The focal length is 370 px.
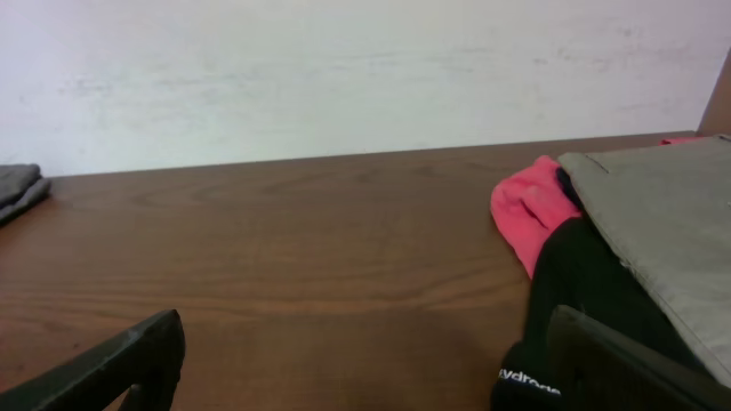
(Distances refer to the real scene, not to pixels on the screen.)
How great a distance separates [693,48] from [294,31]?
0.605 m

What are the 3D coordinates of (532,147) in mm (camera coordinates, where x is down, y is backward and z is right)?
(-93, -608, 281)

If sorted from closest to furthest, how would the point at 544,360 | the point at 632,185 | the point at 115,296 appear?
the point at 544,360, the point at 115,296, the point at 632,185

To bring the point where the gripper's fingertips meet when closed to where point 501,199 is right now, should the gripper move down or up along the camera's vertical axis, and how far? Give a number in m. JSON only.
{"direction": "up", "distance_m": 0.041}

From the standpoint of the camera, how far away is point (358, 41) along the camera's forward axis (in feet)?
1.759

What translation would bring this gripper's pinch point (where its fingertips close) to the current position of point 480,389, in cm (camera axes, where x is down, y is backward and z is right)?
(9.5, -16.2, 8.3)

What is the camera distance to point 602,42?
0.553 meters

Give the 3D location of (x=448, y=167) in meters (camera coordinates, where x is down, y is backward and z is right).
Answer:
(-0.056, -0.566, 0.132)

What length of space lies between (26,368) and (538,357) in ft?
1.329

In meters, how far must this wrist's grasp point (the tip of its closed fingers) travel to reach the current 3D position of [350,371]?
0.205

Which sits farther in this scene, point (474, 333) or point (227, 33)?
point (227, 33)

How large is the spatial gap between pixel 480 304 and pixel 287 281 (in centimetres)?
18.4

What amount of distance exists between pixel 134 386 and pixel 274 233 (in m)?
0.366

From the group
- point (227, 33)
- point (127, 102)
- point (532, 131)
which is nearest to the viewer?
point (227, 33)

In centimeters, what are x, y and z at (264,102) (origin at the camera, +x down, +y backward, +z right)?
(-15.8, -57.6, -15.2)

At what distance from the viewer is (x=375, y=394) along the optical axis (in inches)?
10.24

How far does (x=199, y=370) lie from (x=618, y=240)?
377mm

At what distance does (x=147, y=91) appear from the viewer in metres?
0.562

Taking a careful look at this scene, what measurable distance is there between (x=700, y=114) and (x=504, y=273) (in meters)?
0.547

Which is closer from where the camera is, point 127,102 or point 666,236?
point 666,236

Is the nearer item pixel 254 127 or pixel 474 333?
pixel 474 333

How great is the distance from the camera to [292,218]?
471 mm

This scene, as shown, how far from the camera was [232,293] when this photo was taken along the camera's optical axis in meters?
0.360

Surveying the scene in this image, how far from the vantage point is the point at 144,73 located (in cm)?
54.8

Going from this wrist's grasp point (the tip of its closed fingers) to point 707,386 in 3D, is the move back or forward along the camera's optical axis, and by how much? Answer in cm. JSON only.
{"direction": "back", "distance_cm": 3.5}

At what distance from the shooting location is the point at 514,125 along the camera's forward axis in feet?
2.016

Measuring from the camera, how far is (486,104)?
0.594 metres
